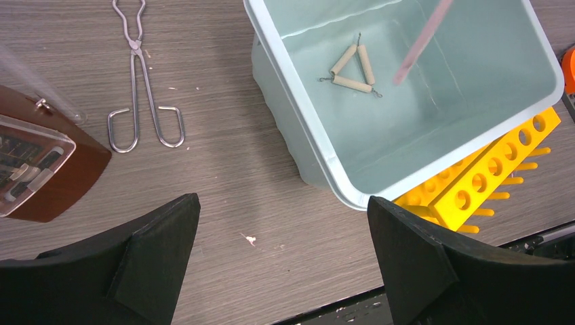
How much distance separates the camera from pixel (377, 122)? 40.2 cm
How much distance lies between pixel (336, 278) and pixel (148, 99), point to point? 30.9 cm
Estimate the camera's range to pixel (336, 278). 36.5 cm
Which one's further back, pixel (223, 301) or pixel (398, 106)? pixel (398, 106)
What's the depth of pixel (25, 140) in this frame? 21.2 cm
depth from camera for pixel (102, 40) 32.4 cm
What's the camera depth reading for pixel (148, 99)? 32.9 cm
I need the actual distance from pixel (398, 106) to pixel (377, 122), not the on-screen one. 4.3 cm
